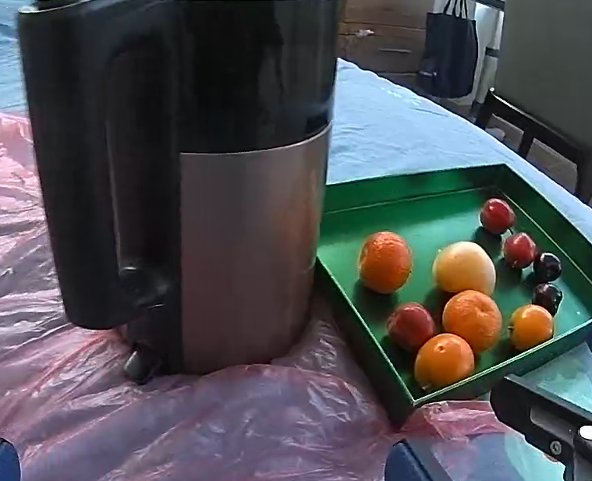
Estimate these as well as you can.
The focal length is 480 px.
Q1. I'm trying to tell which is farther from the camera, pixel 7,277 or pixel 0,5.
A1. pixel 0,5

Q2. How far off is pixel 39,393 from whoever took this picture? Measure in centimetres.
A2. 25.3

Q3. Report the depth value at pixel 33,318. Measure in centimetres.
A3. 29.8

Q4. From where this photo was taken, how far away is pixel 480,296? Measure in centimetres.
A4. 33.0

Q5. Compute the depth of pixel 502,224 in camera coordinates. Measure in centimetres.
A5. 44.6

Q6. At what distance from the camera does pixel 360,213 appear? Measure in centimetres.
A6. 45.2

